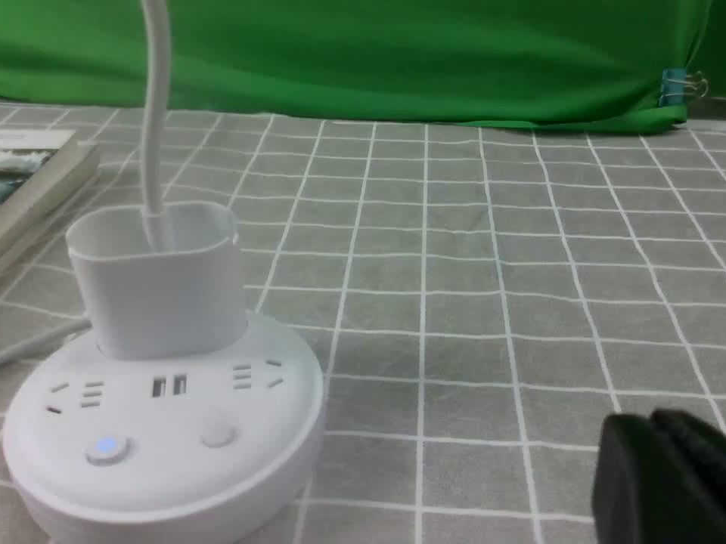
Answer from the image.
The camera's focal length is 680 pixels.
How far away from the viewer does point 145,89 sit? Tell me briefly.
Around 0.645 m.
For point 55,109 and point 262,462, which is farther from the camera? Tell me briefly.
Farther: point 55,109
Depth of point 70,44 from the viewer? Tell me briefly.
0.637 m or so.
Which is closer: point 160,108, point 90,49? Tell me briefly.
Looks like point 160,108.
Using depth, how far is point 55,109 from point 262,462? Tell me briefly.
Around 0.491 m.
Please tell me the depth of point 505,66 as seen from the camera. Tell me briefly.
I'd say 0.602 m.
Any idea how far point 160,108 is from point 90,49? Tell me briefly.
They're about 0.429 m apart.
